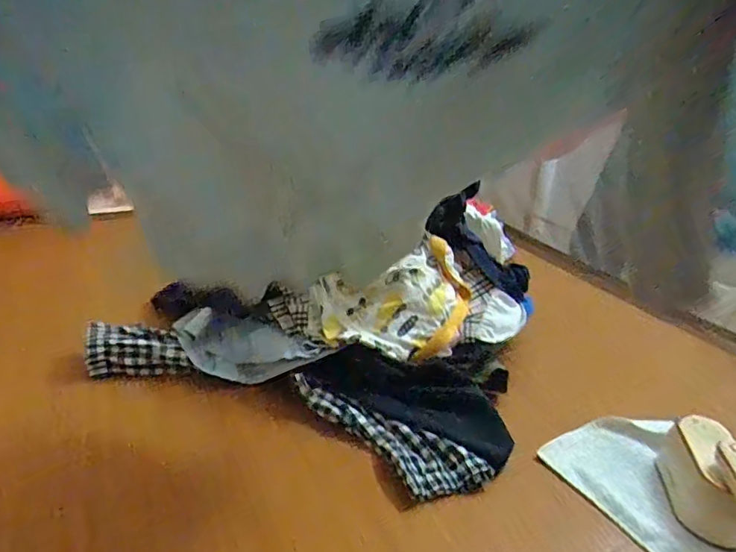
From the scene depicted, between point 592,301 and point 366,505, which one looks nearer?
point 366,505

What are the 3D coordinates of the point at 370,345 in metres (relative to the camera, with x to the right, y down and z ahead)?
(0.003, 0.092, 0.684)

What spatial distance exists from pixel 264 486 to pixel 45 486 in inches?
9.49

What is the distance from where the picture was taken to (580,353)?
3.976 feet

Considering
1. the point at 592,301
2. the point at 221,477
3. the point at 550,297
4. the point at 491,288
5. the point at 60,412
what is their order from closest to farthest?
1. the point at 221,477
2. the point at 60,412
3. the point at 491,288
4. the point at 592,301
5. the point at 550,297

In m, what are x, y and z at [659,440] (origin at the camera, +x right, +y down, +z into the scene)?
(0.364, 0.205, 0.644)

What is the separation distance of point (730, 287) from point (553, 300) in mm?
694

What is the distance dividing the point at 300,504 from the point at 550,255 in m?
0.936

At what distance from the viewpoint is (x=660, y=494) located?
59.7cm

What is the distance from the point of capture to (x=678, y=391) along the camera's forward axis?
3.248 feet

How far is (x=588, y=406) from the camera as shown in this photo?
1.252 metres

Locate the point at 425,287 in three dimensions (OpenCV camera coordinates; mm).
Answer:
(81, 17, 727)

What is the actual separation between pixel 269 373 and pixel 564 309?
845 millimetres

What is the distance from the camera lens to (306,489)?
564 mm

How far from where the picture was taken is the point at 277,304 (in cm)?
74.3

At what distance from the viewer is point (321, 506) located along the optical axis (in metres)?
0.546

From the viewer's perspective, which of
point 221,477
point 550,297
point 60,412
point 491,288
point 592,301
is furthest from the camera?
point 550,297

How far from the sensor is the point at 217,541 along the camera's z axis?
1.673 feet

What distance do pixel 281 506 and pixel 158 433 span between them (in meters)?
0.203

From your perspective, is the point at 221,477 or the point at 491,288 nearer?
the point at 221,477

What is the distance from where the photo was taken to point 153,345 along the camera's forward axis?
73.2cm

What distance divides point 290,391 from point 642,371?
0.800 metres

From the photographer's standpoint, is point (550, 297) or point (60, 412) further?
point (550, 297)
